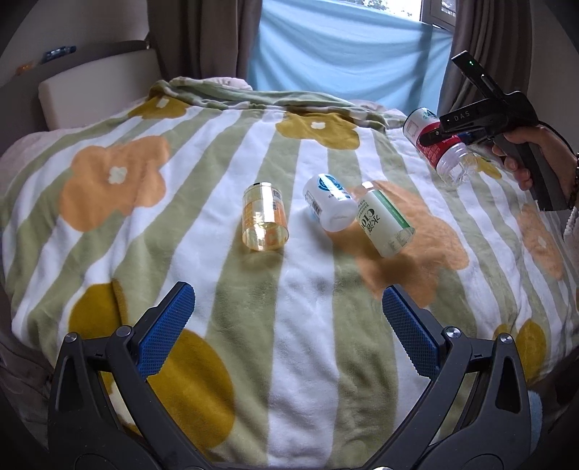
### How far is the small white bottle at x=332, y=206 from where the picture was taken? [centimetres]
It's about 29.8 centimetres away.

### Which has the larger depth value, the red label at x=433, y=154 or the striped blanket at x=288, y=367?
The red label is more distant.

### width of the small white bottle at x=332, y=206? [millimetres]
Approximately 57 millimetres.

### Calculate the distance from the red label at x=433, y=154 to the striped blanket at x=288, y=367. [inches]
Roughly 12.6 inches in a straight line.

